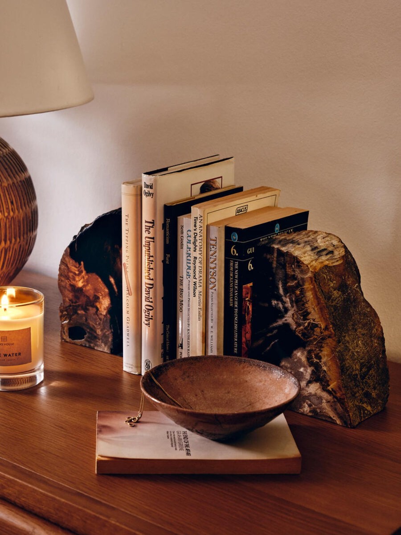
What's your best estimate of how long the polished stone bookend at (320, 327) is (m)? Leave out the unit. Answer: 0.200
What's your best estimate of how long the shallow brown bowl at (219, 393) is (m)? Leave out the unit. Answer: 0.147
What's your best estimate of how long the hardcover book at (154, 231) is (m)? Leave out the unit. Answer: 0.230
